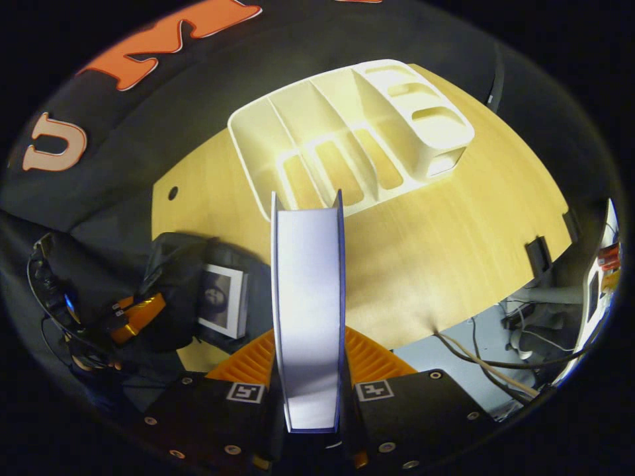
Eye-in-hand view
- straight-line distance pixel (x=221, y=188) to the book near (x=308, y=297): 51 cm
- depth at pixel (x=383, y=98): 24 cm
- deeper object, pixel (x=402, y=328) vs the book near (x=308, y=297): pixel (x=402, y=328)
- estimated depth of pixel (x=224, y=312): 38 cm
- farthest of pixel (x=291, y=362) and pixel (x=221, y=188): pixel (x=221, y=188)
